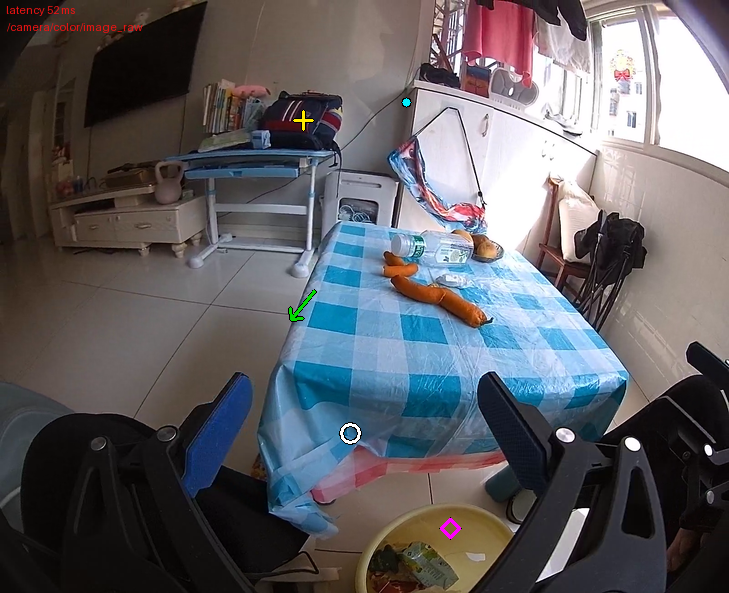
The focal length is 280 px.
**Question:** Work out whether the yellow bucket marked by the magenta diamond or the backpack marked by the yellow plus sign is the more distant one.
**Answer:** backpack

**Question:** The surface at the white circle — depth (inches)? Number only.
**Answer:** 11.8

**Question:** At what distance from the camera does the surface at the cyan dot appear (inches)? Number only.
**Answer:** 49.6

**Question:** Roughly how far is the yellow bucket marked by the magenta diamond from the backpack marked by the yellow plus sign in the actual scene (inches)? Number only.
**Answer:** 51.8

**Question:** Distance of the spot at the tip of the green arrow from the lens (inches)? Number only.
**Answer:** 40.4

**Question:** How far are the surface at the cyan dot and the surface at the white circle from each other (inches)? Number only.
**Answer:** 61.7

